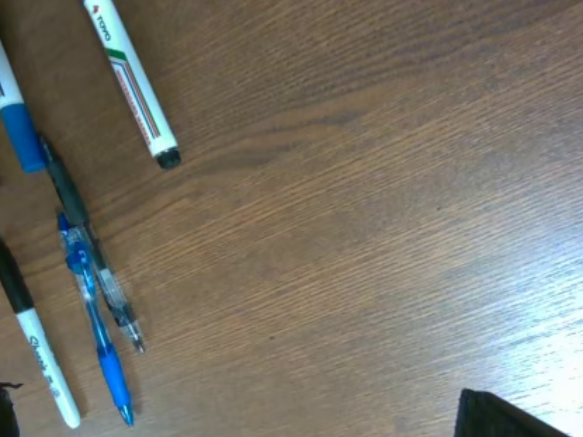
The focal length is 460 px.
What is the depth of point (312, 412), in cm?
28.2
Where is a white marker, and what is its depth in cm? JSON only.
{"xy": [3, 260], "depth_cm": 29.5}
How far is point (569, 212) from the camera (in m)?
0.236
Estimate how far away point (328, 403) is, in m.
0.279
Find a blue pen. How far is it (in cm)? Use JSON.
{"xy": [79, 259], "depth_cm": 28.2}
